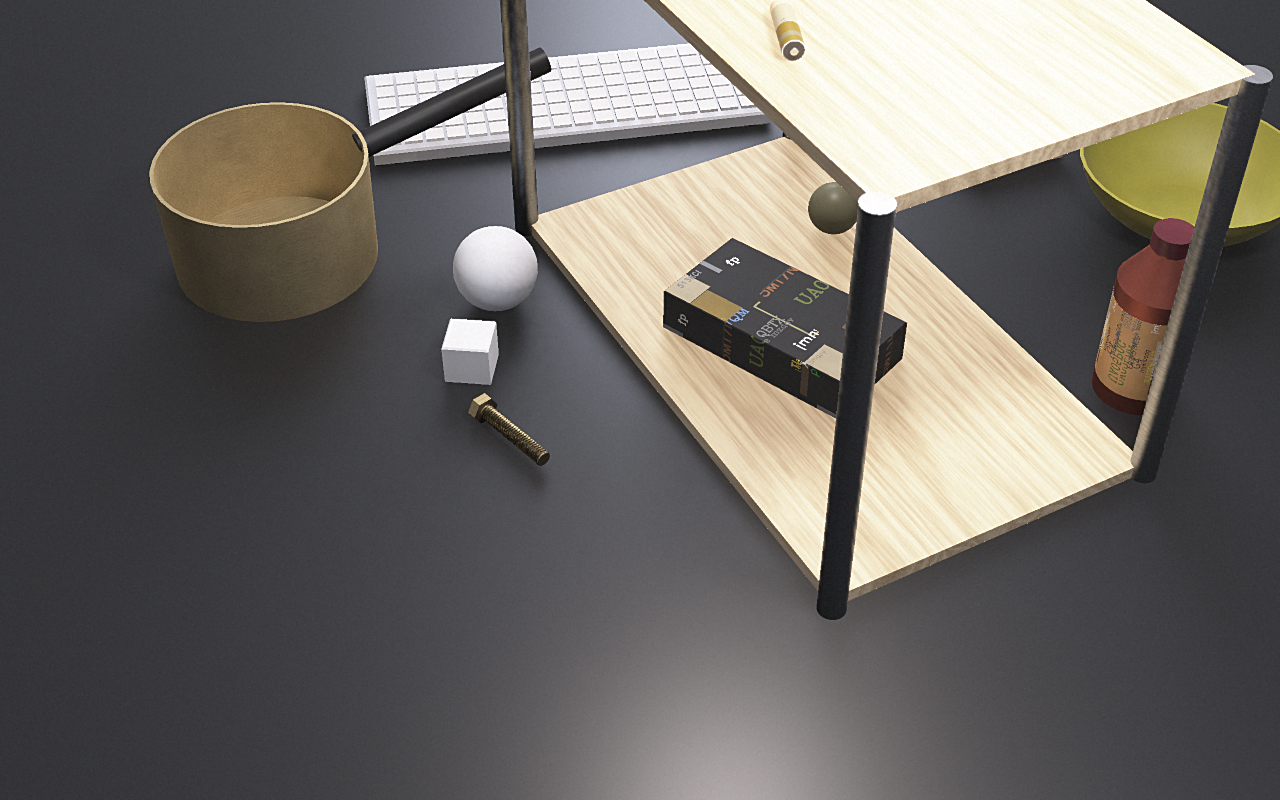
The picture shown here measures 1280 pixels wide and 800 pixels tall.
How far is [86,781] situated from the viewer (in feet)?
3.342

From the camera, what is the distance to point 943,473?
3.909 feet

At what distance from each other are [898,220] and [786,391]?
25.2 centimetres

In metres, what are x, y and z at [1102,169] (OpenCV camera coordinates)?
(0.395, -0.197, 1.439)

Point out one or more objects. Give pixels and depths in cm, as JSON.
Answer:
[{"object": "bottle", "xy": [1140, 317], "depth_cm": 119.3}, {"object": "bolt", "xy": [507, 428], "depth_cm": 122.2}]

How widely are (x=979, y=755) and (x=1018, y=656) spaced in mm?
84

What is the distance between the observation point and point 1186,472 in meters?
1.206

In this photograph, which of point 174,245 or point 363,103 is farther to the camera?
point 363,103

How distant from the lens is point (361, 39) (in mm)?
1642

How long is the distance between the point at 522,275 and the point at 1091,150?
0.503 metres

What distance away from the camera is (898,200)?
0.897 m

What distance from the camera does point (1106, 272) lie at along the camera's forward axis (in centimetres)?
137.3

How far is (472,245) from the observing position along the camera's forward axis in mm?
1301

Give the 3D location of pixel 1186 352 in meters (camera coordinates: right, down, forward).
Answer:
(0.361, -0.031, 1.114)

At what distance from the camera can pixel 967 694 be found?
106.4 centimetres

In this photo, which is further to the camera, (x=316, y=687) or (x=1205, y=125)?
(x=1205, y=125)

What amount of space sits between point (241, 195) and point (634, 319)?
37.2cm

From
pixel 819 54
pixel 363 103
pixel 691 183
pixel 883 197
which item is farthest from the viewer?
pixel 363 103
